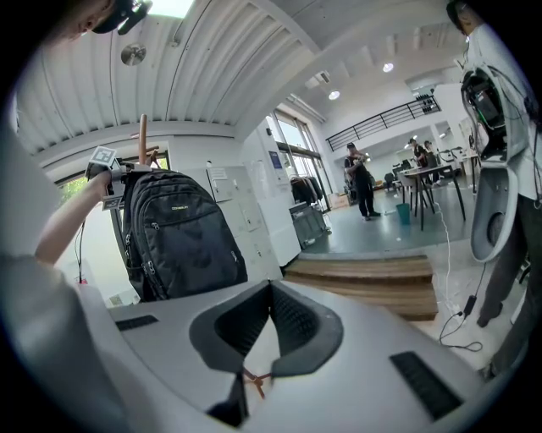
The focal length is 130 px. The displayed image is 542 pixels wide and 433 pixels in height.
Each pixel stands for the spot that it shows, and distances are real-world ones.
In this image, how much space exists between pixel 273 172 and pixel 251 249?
1.866 metres

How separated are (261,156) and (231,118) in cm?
98.4

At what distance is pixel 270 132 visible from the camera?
2.963 meters

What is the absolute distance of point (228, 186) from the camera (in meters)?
1.506

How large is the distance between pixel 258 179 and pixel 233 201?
2.495ft

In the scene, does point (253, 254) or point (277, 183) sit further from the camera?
point (277, 183)

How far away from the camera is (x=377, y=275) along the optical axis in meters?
1.036

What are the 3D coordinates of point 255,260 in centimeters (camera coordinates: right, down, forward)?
(-22.4, 57.8, 161.4)

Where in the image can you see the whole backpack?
[178,233]

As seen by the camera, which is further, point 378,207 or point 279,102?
point 378,207

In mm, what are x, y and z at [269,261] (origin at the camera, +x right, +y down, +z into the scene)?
(-38, 641, 1763)

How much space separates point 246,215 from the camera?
1.622 metres

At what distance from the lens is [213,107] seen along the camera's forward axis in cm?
149.2

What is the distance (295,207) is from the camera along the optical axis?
2.379 m

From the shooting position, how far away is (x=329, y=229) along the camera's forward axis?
2.763 meters

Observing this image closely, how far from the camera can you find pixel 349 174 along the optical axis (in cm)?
234.3

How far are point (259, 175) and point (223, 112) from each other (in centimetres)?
124.5

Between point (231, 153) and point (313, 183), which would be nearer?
point (231, 153)
